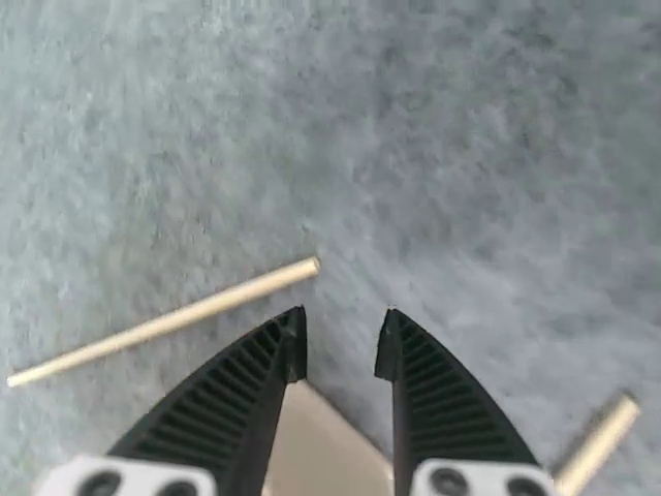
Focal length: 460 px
Query: Report the depth value at the point at <11, 26>. I need it in m. Just the number.
Result: 0.204
Query: Quick one: depth of the point at <578, 54>, in m? Just the number.
Result: 0.122
Query: What is the distance between the camera and the point at <526, 348>, in m? Just the number.
Result: 0.143
Query: What's the depth to the point at <359, 323>, in m? Just the number.
Result: 0.164
Query: Which is at a greater distance from the camera, the point at <594, 54> or the point at <468, 442>?
Result: point at <594, 54>
